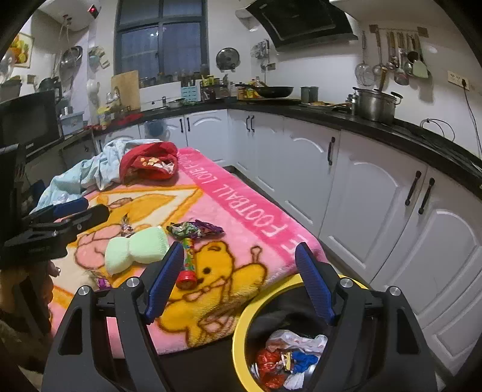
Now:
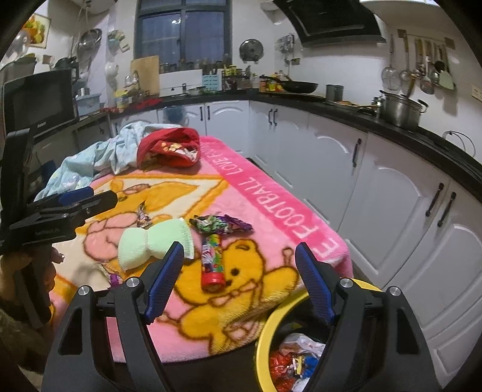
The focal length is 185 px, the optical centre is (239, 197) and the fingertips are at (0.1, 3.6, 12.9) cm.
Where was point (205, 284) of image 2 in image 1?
[178, 281]
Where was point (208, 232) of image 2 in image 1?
[182, 236]
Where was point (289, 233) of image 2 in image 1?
[258, 233]
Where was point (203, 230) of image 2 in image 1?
[177, 235]
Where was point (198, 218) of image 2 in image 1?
[174, 225]
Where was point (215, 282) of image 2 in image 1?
[187, 280]
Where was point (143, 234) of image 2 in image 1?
[126, 242]
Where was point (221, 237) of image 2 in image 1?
[193, 240]
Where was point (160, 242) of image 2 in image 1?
[140, 248]
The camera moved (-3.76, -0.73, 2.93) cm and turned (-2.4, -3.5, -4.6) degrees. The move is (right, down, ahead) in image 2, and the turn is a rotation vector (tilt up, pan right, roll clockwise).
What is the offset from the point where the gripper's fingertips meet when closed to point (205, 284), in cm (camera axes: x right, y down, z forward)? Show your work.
In image 1: (178, 281)
Lens distortion: too large to triangulate
Estimated depth: about 21.6 cm
Right of the camera: about -4.4 cm
Down from the camera: about 11.0 cm
From the fingertips = (right, down, depth) - fingertips = (-4.4, 11.0, 21.6) - (0.1, 3.6, 12.9) = (-4.5, 7.4, 8.7) cm
Between the fingers? no
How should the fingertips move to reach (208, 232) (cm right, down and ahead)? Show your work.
In image 1: (182, 236)
Lens distortion: too large to triangulate
Estimated depth: about 29.2 cm
Right of the camera = (x - centre x) * depth / focal length = (208 - 239) * 29.2 / 185 = -4.9 cm
Down from the camera = (y - centre y) * depth / focal length = (232 - 197) * 29.2 / 185 = 5.5 cm
From the fingertips = (right, down, depth) - fingertips = (-4.9, 5.5, 29.2) - (0.1, 3.6, 12.9) = (-5.0, 1.9, 16.3) cm
Between the fingers? no
